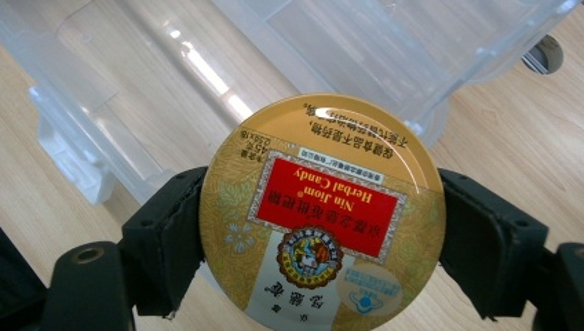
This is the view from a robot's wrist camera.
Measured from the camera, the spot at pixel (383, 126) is 7.9 centimetres away.
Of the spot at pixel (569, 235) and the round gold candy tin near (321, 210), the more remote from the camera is the spot at pixel (569, 235).
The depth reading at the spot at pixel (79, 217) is 25.8 centimetres.
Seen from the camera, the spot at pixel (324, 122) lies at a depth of 7.9 centimetres.
